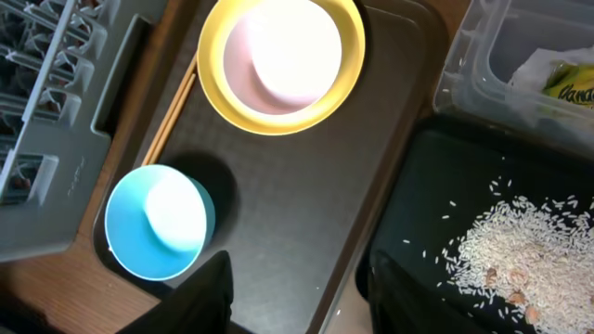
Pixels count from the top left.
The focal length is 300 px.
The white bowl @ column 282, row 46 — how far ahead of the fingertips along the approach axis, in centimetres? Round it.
The white bowl @ column 282, row 46 is 28 cm ahead.
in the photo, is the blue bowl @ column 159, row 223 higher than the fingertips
Yes.
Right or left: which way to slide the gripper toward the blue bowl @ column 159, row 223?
Looks like left.
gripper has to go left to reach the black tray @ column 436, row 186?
no
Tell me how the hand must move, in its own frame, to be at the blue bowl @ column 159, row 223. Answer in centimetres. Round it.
Using the gripper's own axes, the move from the fingertips to the blue bowl @ column 159, row 223 is 16 cm to the left, 14 cm down and 23 cm forward.
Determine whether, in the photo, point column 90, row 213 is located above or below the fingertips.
In the photo, point column 90, row 213 is above the fingertips.
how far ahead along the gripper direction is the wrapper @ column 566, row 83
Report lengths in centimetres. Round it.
18 cm in the pointing direction.
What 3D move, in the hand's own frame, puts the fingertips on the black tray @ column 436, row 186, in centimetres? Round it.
You'd move 14 cm to the right, 7 cm down and 20 cm forward.
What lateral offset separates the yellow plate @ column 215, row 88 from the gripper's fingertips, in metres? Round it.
Around 0.09 m to the left.
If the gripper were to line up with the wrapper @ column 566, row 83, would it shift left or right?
Right, judging by the image.
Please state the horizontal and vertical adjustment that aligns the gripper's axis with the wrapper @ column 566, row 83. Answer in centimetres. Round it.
In gripper coordinates, pointing the fingers straight at the wrapper @ column 566, row 83 calls for a shift of 22 cm to the right and 3 cm up.
